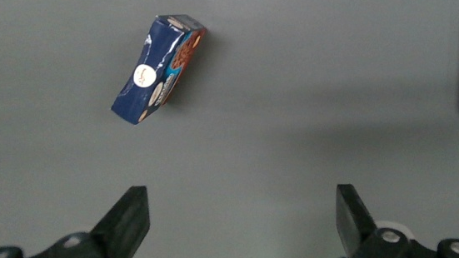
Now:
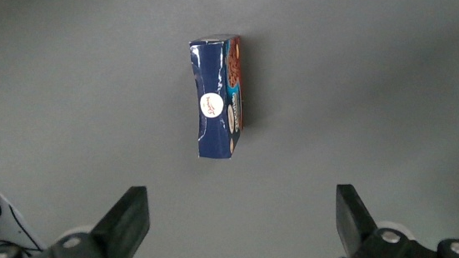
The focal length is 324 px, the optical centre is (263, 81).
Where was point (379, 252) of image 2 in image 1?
on the gripper
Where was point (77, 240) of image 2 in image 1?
on the gripper
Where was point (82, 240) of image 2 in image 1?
on the gripper
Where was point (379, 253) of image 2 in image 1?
on the gripper
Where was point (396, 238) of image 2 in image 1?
on the gripper
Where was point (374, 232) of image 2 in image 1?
on the gripper
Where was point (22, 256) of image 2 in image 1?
on the gripper
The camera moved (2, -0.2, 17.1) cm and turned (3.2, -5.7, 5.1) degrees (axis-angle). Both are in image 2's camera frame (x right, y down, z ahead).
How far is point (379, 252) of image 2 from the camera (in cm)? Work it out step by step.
Match in image 1: it moves with the camera, so can't triangulate
Depth ≈ 9.6 cm
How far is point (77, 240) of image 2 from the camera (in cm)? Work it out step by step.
Match in image 1: it moves with the camera, so can't triangulate
Depth ≈ 10.7 cm
